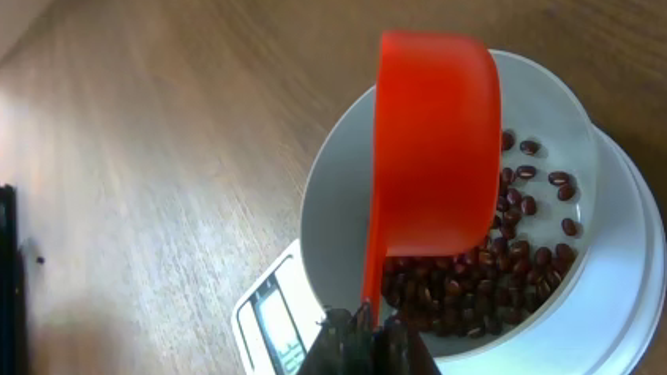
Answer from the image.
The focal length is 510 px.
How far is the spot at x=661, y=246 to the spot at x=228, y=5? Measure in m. around 0.443 m
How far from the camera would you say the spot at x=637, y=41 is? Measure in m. around 0.247 m
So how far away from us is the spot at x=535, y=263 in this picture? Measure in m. around 0.194 m
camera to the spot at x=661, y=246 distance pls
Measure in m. around 0.189 m
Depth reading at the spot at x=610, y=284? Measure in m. around 0.181 m
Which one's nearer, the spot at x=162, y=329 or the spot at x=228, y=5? the spot at x=162, y=329
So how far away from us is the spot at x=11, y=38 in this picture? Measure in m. around 0.867 m
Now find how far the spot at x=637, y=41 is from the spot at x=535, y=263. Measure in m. around 0.141 m
